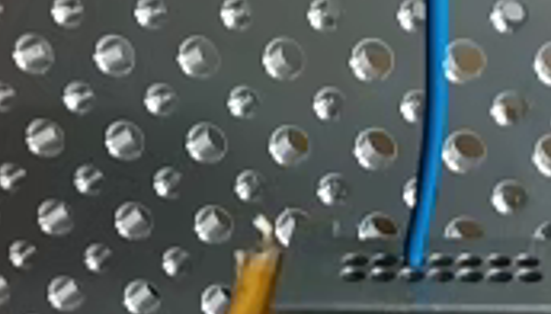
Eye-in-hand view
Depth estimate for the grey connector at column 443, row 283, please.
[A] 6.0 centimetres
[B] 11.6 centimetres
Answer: [B] 11.6 centimetres
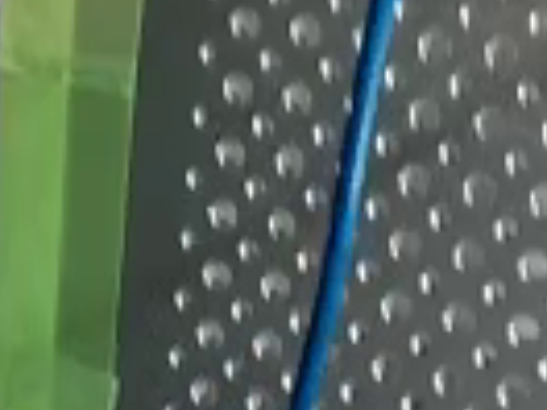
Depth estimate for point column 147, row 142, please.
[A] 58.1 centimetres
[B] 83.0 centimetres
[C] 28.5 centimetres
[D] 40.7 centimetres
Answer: [D] 40.7 centimetres
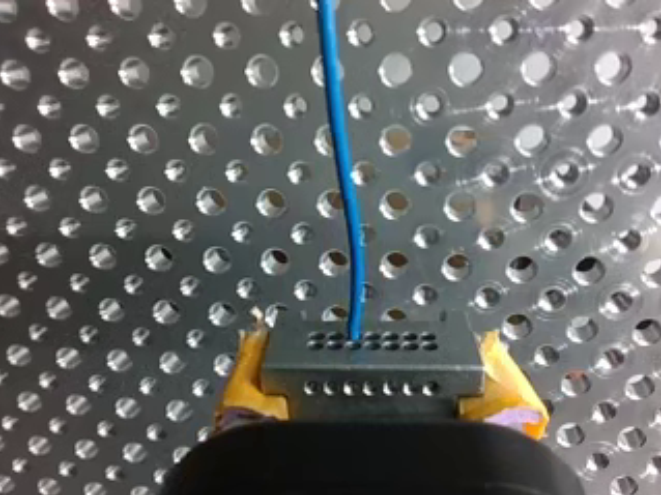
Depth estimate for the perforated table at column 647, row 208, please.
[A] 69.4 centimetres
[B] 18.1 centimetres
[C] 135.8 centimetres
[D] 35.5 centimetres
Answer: [B] 18.1 centimetres
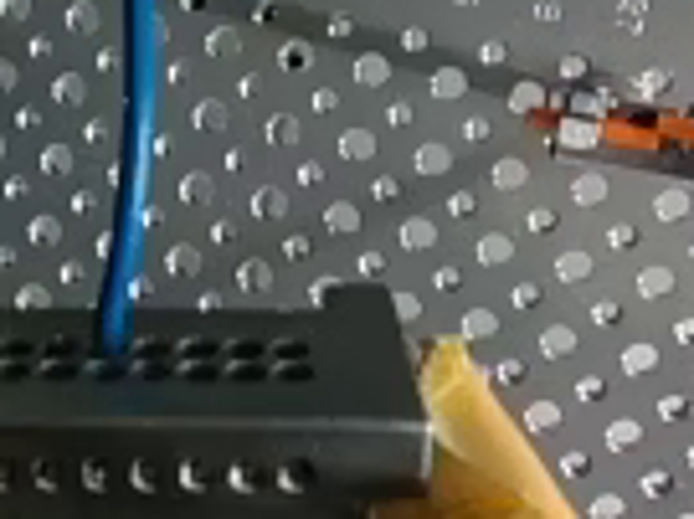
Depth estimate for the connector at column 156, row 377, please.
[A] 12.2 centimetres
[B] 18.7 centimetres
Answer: [A] 12.2 centimetres
